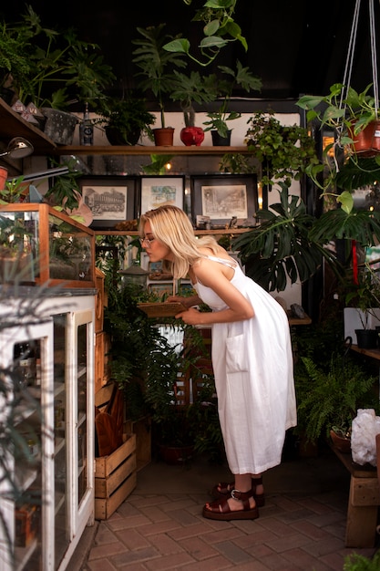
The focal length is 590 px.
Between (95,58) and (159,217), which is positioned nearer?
(159,217)

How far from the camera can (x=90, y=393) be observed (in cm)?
300

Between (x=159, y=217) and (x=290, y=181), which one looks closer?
(x=159, y=217)

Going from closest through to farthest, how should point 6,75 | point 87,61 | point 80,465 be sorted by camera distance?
point 80,465 < point 6,75 < point 87,61

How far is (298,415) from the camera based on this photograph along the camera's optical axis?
360 cm

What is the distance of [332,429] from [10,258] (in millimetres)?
2348

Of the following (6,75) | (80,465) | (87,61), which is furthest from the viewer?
(87,61)

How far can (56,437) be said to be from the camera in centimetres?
235

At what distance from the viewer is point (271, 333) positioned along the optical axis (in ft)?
10.3

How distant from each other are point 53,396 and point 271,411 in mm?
1355

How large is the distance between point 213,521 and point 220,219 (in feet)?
7.50

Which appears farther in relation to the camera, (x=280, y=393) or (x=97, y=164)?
(x=97, y=164)

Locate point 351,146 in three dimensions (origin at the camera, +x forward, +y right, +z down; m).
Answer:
(2.96, 0.81, -0.70)

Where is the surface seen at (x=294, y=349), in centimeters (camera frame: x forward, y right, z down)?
(434, 77, 47)

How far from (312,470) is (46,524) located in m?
2.46

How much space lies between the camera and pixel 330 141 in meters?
4.91

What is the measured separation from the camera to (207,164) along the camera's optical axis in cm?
483

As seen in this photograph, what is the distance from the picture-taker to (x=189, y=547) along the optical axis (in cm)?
288

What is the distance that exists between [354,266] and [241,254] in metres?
0.81

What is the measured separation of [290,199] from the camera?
16.2 feet

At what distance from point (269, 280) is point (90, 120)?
1875mm

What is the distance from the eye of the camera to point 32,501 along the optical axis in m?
0.90

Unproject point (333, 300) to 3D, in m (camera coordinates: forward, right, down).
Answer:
(4.73, 1.15, 0.12)
